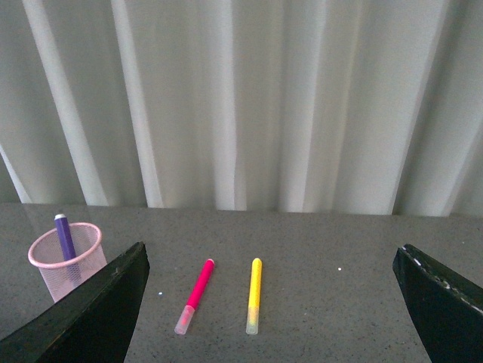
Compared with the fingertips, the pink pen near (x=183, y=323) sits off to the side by 9 centimetres to the left.
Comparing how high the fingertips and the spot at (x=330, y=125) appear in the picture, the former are lower.
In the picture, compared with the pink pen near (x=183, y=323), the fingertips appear higher.
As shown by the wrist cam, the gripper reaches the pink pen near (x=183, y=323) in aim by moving down.
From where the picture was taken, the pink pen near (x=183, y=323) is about 40 centimetres away.
